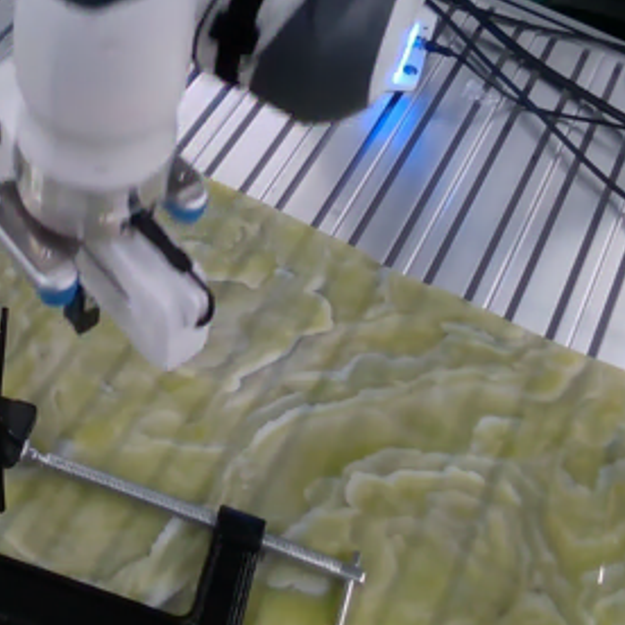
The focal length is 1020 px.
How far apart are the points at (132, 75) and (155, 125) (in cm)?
4.4
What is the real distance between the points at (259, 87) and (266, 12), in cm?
4.3
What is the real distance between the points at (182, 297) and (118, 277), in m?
0.04
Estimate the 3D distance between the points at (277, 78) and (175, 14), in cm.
8.5
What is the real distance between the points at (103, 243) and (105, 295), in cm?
4.6
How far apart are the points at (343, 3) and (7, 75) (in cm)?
20.6
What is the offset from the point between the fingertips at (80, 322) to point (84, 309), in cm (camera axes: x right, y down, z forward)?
0.8, -1.3, -4.6
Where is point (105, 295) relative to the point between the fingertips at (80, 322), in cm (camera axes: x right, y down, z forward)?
2.7, -2.7, -11.5
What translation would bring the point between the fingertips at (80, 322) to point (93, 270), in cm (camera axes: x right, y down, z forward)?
2.0, -4.2, -11.8
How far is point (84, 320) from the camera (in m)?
0.71
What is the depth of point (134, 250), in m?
0.58
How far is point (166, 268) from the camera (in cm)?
55.9
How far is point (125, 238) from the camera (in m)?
0.58
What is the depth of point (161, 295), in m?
0.56
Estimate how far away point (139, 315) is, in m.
0.59
